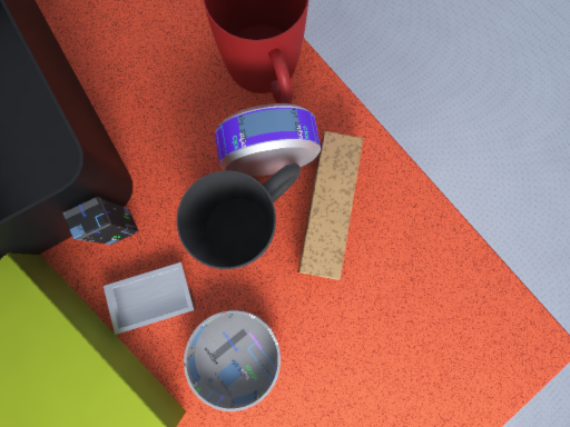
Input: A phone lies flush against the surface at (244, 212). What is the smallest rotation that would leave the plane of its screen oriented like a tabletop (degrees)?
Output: 0°
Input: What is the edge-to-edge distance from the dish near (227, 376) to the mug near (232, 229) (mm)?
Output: 37 millimetres
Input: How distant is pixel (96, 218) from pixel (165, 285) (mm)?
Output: 89 millimetres
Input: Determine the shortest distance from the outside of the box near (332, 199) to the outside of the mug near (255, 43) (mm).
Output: 37 millimetres
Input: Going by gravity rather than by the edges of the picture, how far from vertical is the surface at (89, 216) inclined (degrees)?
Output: 90°
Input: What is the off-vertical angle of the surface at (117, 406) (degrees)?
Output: 90°
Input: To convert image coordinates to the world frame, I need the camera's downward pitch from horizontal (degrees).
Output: 82°
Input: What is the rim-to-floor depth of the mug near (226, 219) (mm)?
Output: 76 millimetres
